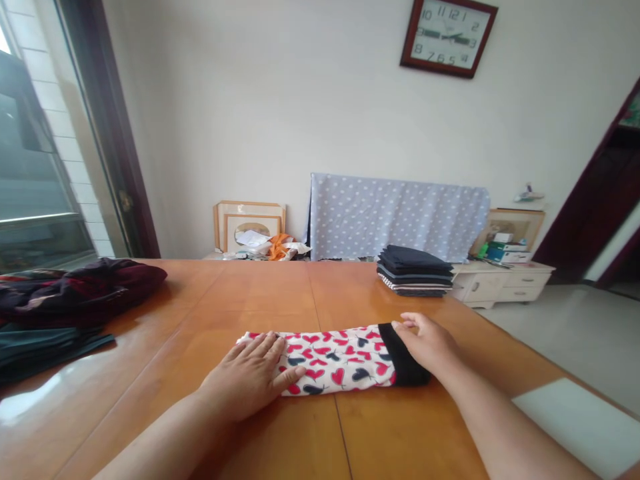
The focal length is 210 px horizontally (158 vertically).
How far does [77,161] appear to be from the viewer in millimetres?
1155

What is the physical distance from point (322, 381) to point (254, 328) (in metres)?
0.212

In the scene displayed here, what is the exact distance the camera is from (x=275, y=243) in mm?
1422

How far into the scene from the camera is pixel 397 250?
0.674 m

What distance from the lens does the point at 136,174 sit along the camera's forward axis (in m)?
1.204

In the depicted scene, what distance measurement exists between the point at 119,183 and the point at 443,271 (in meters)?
1.595

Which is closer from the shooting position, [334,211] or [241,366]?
[241,366]

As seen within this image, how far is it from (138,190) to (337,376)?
1532 millimetres

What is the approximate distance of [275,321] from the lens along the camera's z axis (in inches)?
19.06

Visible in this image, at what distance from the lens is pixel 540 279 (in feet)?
5.972

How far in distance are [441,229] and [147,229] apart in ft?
6.611

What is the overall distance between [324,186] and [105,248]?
1.477m

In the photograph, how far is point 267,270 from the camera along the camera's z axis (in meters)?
0.782

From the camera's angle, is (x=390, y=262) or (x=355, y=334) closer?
(x=355, y=334)

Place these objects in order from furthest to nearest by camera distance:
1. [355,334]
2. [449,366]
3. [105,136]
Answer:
[105,136] > [355,334] > [449,366]

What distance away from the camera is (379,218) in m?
1.463

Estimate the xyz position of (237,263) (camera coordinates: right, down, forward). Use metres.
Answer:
(-0.341, 0.127, 0.879)

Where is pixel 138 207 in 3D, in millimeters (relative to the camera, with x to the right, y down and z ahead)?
(-1048, -253, 1262)

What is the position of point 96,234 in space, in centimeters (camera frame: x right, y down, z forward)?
(-139.0, -4.2, 135.2)

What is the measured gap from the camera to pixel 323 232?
4.686ft

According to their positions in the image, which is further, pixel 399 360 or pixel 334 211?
pixel 334 211

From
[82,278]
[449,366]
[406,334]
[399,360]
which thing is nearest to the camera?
[449,366]

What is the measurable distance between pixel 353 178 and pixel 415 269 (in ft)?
3.151
